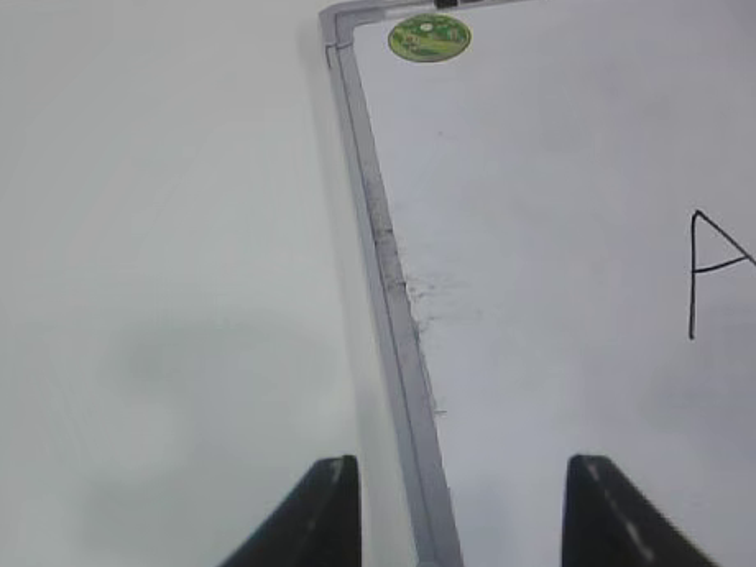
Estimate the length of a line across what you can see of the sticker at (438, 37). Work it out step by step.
Real size ≈ 5.3 cm
Opposite edges: (390, 37), (470, 37)
Size in pixels = 470 − 390 = 80 px
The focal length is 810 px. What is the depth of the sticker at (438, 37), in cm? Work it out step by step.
Distance from the camera = focal length × real size ÷ size in pixels = 810 × 5.3 ÷ 80 = 53.7 cm
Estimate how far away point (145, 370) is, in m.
0.380
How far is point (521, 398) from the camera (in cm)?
36.0
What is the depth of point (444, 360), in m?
0.375
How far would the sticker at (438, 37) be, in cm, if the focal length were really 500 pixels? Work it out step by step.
Distance from the camera = focal length × real size ÷ size in pixels = 500 × 5.3 ÷ 80 = 33.1 cm
